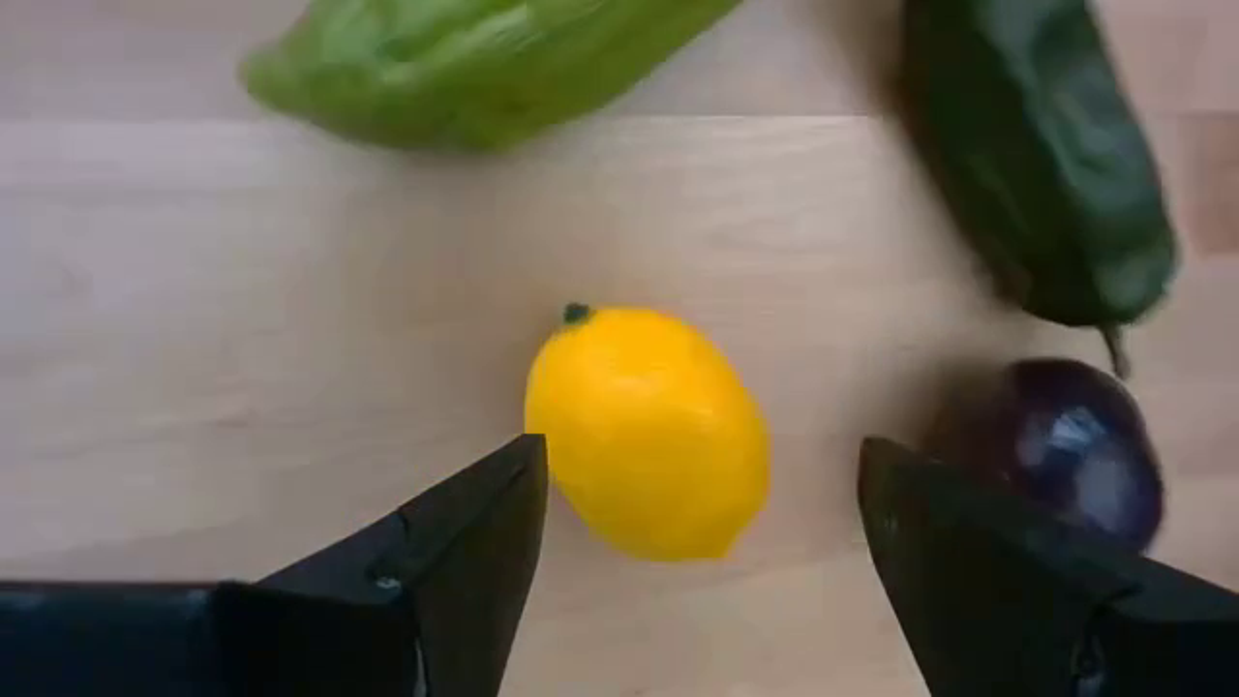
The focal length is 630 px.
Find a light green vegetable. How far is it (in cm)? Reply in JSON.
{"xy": [475, 60], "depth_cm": 10.3}
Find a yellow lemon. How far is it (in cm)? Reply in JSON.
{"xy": [649, 430], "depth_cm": 13.1}
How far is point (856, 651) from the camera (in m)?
0.232
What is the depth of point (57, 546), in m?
0.148
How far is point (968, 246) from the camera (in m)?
0.194
